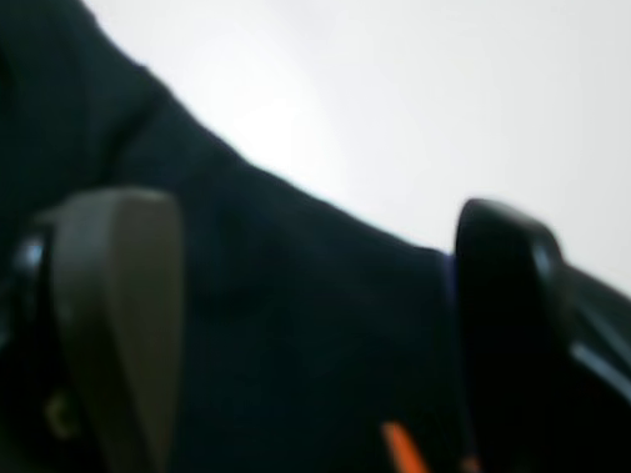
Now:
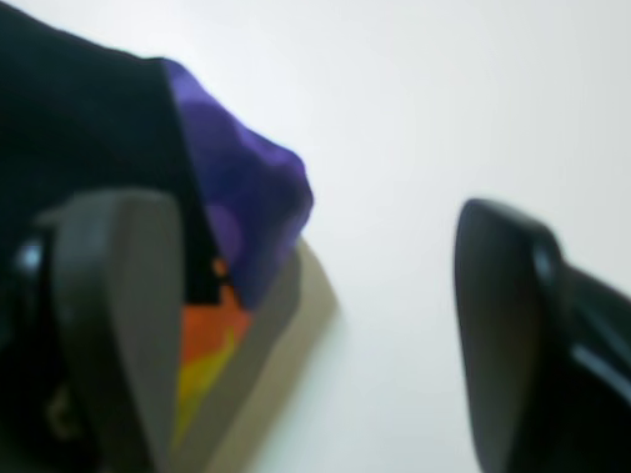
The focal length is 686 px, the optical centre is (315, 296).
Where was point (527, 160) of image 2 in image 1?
out of view
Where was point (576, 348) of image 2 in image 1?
on the gripper
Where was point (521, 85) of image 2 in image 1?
out of view
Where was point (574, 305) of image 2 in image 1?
on the gripper
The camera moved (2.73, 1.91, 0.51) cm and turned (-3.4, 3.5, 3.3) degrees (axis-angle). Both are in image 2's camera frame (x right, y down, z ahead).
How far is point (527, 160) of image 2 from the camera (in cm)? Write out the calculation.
In image 1: out of view, so can't triangulate
Depth: about 23.3 cm
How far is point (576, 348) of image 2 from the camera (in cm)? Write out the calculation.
In image 1: it moves with the camera, so can't triangulate
Depth: about 7.8 cm
